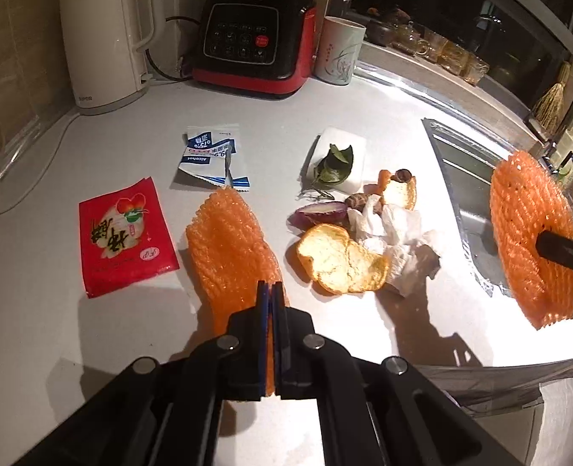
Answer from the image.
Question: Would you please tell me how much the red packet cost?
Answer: Sorry, the photo can't show its price.

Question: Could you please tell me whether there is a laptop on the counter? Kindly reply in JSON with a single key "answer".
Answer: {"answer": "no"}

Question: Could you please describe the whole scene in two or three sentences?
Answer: A light-coloured kitchen counter holds a red packet, a torn white and blue wrapper, and a small pile of scraps with peels, a leaf and crumpled tissue. Along the back are a white kettle-like appliance, a red and black appliance base and a patterned cup, with a sink to the right. Orange, textured gripper fingers on dark mounts reach in from the bottom and right edges.

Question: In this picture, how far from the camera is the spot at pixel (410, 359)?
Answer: About 19.6 cm from the camera.

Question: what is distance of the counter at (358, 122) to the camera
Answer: Its depth is about 39.9 cm.

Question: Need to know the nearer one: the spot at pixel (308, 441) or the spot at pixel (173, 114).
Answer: The spot at pixel (308, 441) is closer to the camera.

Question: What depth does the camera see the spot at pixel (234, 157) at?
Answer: Depth: 29.2 cm.

